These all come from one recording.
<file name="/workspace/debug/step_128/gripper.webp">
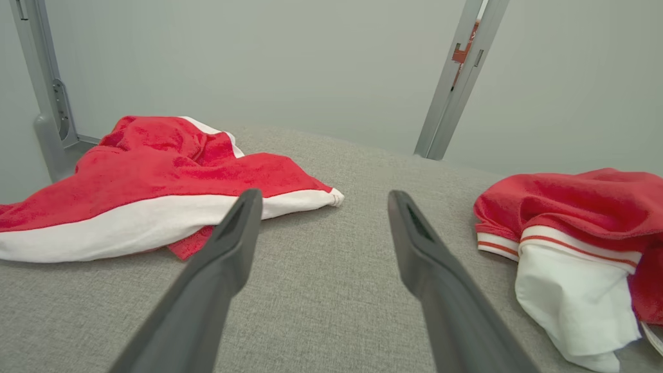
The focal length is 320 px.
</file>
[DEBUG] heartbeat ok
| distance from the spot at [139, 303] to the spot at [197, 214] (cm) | 6.9 |
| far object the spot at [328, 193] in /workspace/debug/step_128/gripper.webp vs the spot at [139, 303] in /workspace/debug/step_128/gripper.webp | spot at [328, 193] in /workspace/debug/step_128/gripper.webp |
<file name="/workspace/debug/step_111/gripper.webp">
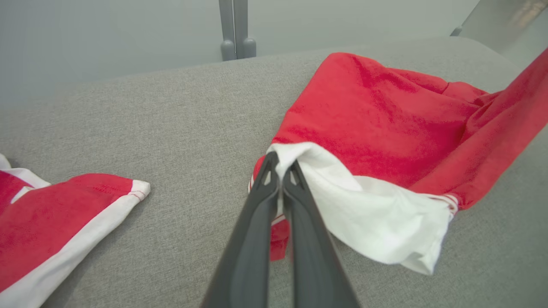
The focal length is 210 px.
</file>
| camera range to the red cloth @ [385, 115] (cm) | 26.9 |
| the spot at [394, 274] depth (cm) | 18.8 |
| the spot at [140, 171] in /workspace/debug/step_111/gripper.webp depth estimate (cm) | 21.5 |
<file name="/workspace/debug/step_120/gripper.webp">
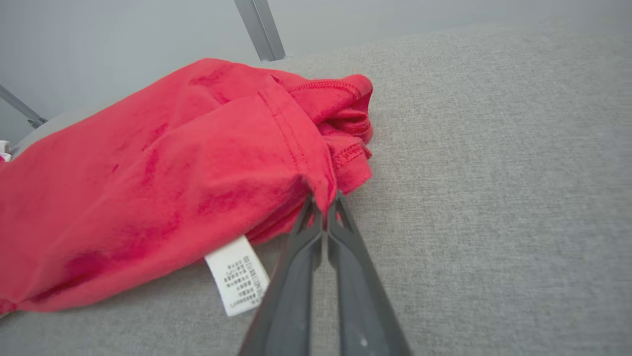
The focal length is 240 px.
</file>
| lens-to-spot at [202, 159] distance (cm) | 12.1 |
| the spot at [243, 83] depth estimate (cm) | 21.4 |
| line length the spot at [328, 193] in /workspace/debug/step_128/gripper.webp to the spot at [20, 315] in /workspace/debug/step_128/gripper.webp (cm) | 23.5 |
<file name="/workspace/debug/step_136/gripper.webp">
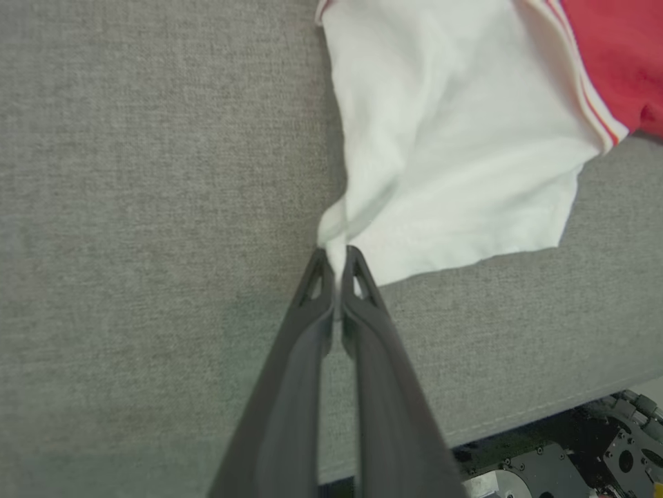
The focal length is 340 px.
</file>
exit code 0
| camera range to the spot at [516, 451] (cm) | 37.0 |
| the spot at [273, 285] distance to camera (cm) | 11.6 |
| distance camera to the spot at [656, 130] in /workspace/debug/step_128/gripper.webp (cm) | 68.1 |
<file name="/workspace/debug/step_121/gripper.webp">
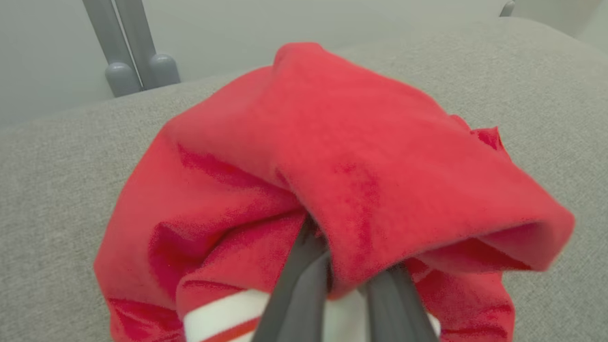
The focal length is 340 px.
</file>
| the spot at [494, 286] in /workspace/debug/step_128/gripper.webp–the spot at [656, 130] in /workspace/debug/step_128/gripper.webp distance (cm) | 73.6 |
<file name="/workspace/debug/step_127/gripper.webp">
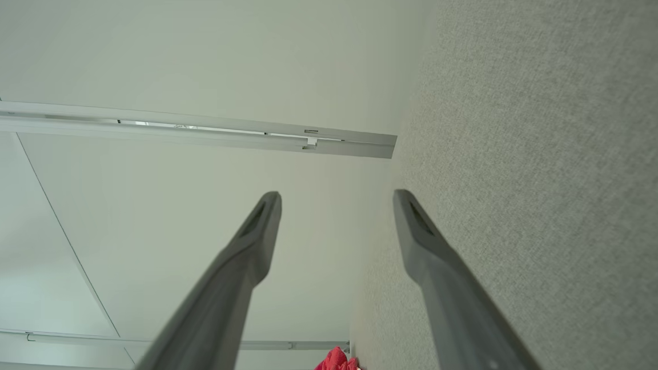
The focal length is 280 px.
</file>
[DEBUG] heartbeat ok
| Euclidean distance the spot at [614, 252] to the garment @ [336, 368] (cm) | 55.3 |
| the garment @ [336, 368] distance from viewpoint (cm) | 55.4 |
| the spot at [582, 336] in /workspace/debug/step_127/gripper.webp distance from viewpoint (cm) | 13.4 |
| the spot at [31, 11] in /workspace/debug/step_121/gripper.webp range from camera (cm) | 45.0 |
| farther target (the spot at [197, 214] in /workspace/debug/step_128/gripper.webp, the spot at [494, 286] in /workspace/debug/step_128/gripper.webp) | spot at [494, 286] in /workspace/debug/step_128/gripper.webp |
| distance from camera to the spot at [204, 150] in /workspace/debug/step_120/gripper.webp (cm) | 12.2 |
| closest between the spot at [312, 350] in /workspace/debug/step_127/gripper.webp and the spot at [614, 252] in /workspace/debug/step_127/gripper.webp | spot at [614, 252] in /workspace/debug/step_127/gripper.webp |
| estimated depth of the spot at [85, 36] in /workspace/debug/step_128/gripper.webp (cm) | 72.8 |
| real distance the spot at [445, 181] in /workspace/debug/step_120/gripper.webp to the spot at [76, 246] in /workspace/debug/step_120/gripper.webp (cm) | 22.5 |
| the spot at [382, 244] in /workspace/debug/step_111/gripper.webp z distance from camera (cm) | 10.8 |
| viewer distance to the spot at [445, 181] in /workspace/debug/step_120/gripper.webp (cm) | 14.8 |
